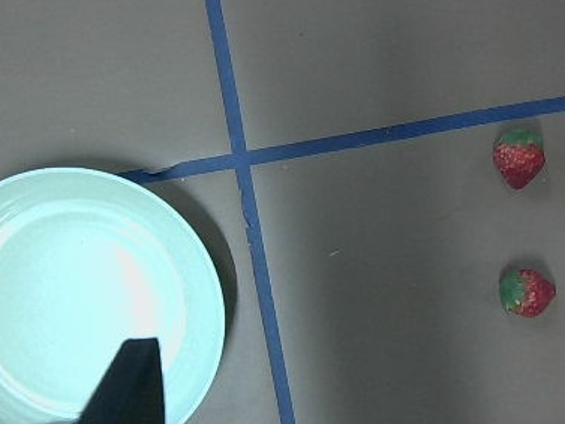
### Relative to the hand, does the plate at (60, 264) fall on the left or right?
left

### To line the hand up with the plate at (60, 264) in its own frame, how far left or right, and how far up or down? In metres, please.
left: 0.184, then down: 0.072

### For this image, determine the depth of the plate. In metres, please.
0.448

